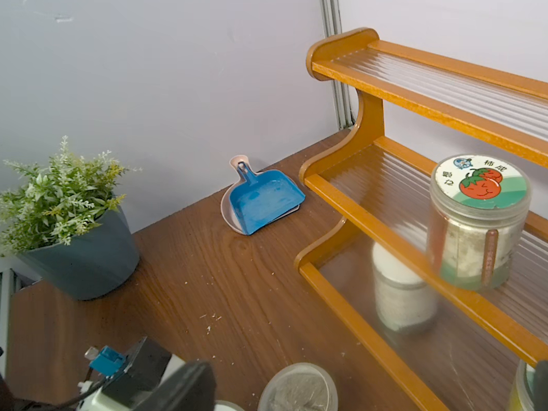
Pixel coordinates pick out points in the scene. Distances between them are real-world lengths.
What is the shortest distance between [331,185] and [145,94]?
438 mm

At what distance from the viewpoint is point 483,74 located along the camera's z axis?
0.290m

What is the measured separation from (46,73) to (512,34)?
71.9 cm

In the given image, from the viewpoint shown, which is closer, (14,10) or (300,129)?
(14,10)

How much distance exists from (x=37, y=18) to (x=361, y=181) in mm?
547

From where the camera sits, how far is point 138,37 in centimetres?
66.7

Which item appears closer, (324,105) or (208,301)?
(208,301)

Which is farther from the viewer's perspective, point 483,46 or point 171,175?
point 171,175

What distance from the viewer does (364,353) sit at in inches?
17.67

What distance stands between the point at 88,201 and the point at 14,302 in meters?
0.240

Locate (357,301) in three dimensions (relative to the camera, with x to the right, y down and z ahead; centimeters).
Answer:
(12.6, 13.1, 50.5)

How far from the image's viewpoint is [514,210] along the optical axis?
0.806 ft

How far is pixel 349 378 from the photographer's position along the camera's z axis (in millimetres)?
432

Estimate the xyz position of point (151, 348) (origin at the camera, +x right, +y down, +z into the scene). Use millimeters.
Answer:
(-89, 101, 306)

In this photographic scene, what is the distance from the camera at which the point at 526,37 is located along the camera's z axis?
395 millimetres

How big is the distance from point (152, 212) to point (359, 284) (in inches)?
19.30

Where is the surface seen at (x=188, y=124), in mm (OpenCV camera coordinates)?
(-163, -158, 764)

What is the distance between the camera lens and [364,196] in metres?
0.428

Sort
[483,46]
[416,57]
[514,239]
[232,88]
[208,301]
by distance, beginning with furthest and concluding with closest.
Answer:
1. [232,88]
2. [208,301]
3. [483,46]
4. [416,57]
5. [514,239]

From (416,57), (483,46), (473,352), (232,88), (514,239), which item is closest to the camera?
(514,239)

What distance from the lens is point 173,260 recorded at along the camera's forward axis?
26.88 inches

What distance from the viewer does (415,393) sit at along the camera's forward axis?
375mm

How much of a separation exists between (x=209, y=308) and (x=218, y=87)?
1.352 ft
